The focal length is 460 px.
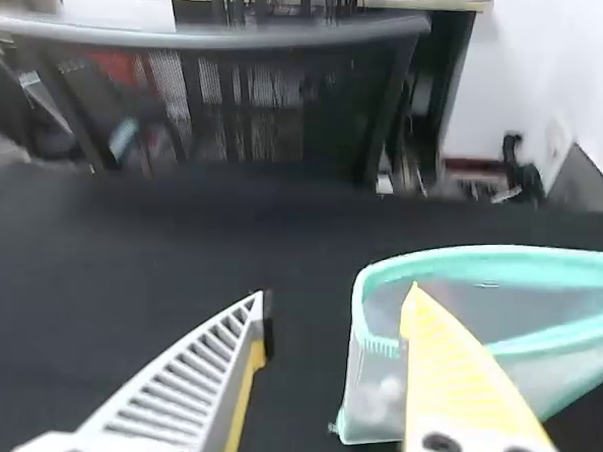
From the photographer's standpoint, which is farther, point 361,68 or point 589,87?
point 589,87

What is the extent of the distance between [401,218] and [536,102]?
1577 mm

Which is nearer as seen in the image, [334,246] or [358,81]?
[334,246]

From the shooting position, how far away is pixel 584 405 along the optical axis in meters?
0.351

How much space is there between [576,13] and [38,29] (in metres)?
1.615

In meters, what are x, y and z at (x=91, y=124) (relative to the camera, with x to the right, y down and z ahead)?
(-0.297, -0.144, 0.651)

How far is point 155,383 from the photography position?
89 millimetres

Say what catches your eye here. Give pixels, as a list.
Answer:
- pouch (527,309)

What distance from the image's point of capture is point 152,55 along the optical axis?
0.578m

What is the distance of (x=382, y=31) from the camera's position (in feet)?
1.836

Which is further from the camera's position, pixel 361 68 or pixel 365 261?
pixel 361 68

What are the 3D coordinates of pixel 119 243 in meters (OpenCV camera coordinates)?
(-0.180, 0.017, 0.454)

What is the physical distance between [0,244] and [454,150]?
1.901 meters

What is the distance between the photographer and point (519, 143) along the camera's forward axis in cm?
189.7

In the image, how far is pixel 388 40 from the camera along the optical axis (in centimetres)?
58.0

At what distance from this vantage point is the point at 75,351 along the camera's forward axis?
0.365 m

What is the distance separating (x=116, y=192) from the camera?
51.0 centimetres

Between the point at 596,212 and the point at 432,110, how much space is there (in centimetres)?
158.3
